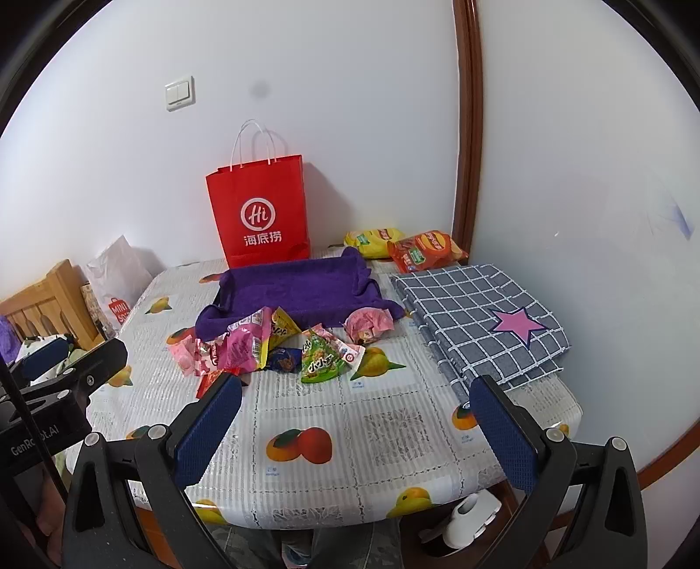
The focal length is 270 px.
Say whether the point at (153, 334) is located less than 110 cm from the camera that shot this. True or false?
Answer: true
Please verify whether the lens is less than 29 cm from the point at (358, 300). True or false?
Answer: false
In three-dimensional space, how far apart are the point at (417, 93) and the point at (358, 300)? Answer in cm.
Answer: approx. 58.3 cm
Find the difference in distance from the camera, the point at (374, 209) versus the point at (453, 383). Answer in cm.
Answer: approx. 40.5 cm
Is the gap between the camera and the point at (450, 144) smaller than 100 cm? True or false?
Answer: true
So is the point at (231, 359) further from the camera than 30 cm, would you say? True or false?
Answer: true
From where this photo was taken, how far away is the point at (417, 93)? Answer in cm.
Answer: approx. 56.6 cm
